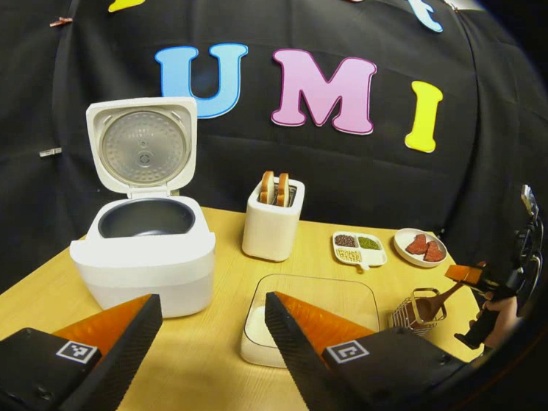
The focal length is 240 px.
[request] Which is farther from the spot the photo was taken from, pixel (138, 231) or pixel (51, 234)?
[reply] Pixel (51, 234)
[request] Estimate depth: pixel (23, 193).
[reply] Roughly 52 cm
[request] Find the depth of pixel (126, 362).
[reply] Roughly 7 cm
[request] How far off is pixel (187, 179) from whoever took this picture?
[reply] Roughly 54 cm
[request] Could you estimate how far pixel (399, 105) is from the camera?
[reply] Roughly 70 cm
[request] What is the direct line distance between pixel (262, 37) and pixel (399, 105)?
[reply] Roughly 55 cm
